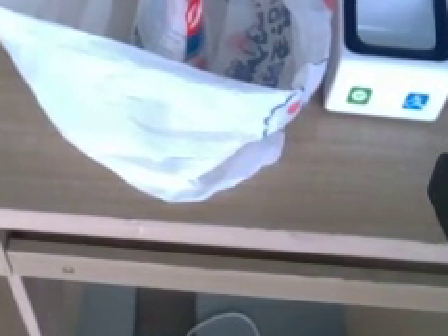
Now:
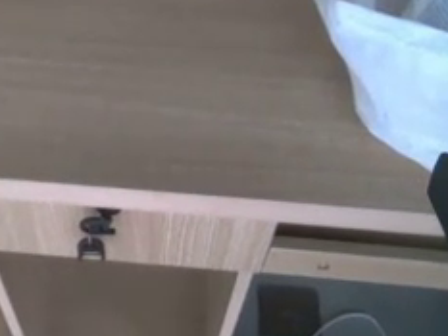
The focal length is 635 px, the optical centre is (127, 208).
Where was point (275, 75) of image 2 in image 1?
[2, 78]
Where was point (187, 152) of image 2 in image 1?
out of view
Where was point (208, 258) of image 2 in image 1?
out of view
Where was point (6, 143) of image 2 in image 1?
out of view
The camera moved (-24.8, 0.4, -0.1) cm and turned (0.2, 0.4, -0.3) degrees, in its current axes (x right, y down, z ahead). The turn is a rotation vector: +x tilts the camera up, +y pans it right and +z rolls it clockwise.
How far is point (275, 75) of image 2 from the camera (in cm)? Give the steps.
Same point in image 1: (2, 78)
Lens distortion: small
Without the rotation = (2, 78) rotated by (-0.2, -0.4, 0.3) degrees = (-2, 79)
Shift in x = -2 - 275 = -277 px
Pixels from centre = -2 - 127 = -129 px
Depth = (focal length * move right - pixels from centre * move ahead) / shift = (635 * (-24.8) - (-129) * (-0.1)) / (-277) = (-15748 - 12.9) / (-277) = -15760.9 / (-277) = 56.9 cm
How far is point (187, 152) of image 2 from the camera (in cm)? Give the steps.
Same point in image 1: out of view, so can't triangulate
Depth ≈ 51.5 cm
